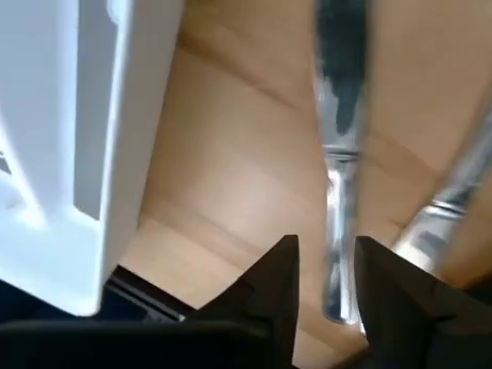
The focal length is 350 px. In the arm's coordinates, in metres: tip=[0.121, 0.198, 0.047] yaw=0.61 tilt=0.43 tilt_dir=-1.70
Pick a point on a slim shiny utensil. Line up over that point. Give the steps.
Slim shiny utensil: pixel (344, 85)
Where the gripper would land: (355, 165)
Offset right in the image ≈ -0.008 m
Offset up in the image ≈ 0.034 m
Image right, in the arm's axes = (cos(yaw), sin(yaw)) = (cos(0.61), sin(0.61)) = (0.820, 0.573)
Image up, in the arm's axes = (-sin(yaw), cos(yaw)) = (-0.573, 0.820)
Move = offset right × image right + offset up × image up = -0.008 × (0.820, 0.573) + 0.034 × (-0.573, 0.820) = (-0.026, 0.023) m
New position = tip + move = (0.121, 0.198) + (-0.026, 0.023) = (0.095, 0.221) m
Length of the move = √((-0.026)² + 0.023²) = 0.035 m
Lined up before moving (within 0.02 m)? 0.035 ≥ 0.02, so no
